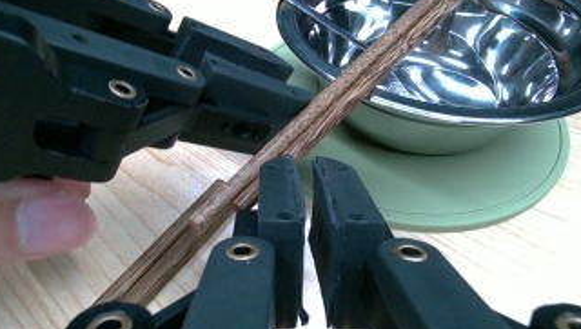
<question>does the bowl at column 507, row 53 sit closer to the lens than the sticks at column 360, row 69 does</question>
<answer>no</answer>
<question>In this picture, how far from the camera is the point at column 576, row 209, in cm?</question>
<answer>The camera is 17.1 cm from the point at column 576, row 209.</answer>
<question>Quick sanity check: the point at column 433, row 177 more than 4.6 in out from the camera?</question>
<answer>yes</answer>
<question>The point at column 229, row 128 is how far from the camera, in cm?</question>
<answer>Estimated at 10.1 cm.</answer>
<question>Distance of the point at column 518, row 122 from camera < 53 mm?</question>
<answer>no</answer>
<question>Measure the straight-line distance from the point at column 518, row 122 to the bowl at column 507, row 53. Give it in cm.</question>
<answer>My estimate is 8.7 cm.</answer>
